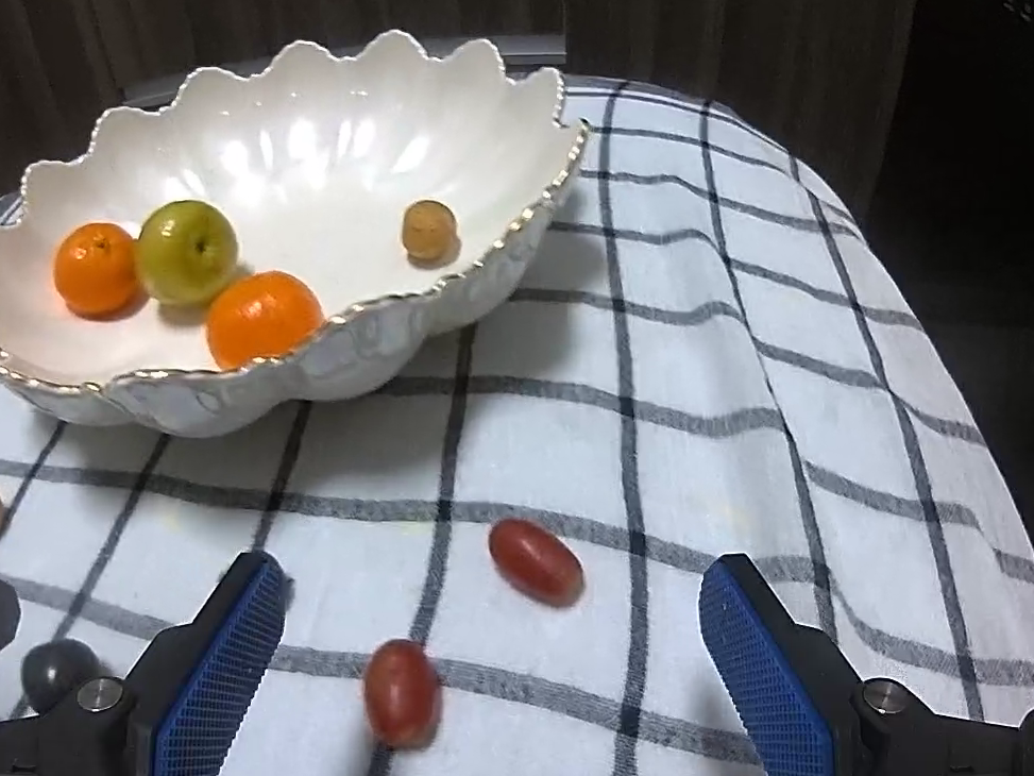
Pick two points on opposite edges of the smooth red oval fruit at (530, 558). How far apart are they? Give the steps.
True size ≈ 3.1 cm
Edges: (491, 527), (578, 595)
Size in the image = √((578 - 491)² + (595 - 527)²) = 110 px
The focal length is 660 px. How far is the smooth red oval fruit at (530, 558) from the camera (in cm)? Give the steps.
Distance = focal length · true size / size in the image = 660 · 3.1 / 110 = 18.6 cm
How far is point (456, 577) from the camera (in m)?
0.187
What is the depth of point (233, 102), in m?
0.349
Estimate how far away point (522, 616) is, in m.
0.177
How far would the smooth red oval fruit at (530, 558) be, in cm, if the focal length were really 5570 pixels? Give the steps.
Distance = focal length · true size / size in the image = 5570 · 3.1 / 110 = 157.0 cm
